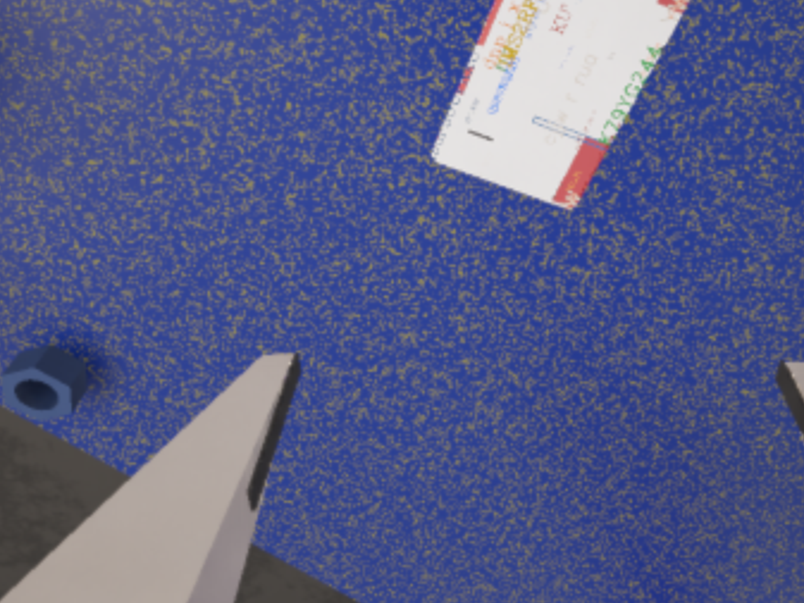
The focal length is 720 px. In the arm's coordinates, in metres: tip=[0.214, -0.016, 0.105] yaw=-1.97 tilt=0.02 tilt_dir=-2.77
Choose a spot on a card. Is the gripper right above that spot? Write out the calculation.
Card: pixel (559, 60)
Spot straight below the gripper: (512, 107)
Offset right in the picture ≈ 0.015 m
Offset up in the picture ≈ 0.016 m
Picture right, in the arm's axes = (cos(yaw), sin(yaw)) = (cos(-1.97), sin(-1.97)) = (-0.389, -0.921)
Picture up, in the arm's axes = (-sin(yaw), cos(yaw)) = (0.921, -0.389)
Move = offset right · picture right + offset up · picture up = 0.015 · (-0.389, -0.921) + 0.016 · (0.921, -0.389) = (0.009, -0.020) m
Goal = tip + move = (0.214, -0.016) + (0.009, -0.020) = (0.223, -0.036) m
Length of the move = √(0.009² + (-0.020)²) = 0.022 m
Lined up (within 0.02 m)? 0.022 ≥ 0.02, so no
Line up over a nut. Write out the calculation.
Nut: pixel (48, 370)
Spot straight below the gripper: (512, 107)
Offset right in the picture ≈ -0.175 m
Offset up in the picture ≈ -0.107 m
Picture right, in the arm's axes = (cos(yaw), sin(yaw)) = (cos(-1.97), sin(-1.97)) = (-0.389, -0.921)
Picture up, in the arm's axes = (-sin(yaw), cos(yaw)) = (0.921, -0.389)
Move = offset right · picture right + offset up · picture up = -0.175 · (-0.389, -0.921) + (-0.107) · (0.921, -0.389) = (-0.030, 0.203) m
Goal = tip + move = (0.214, -0.016) + (-0.030, 0.203) = (0.184, 0.187) m
Length of the move = √((-0.030)² + 0.203²) = 0.205 m
Lined up already (within 0.02 m)? 0.205 ≥ 0.02, so no
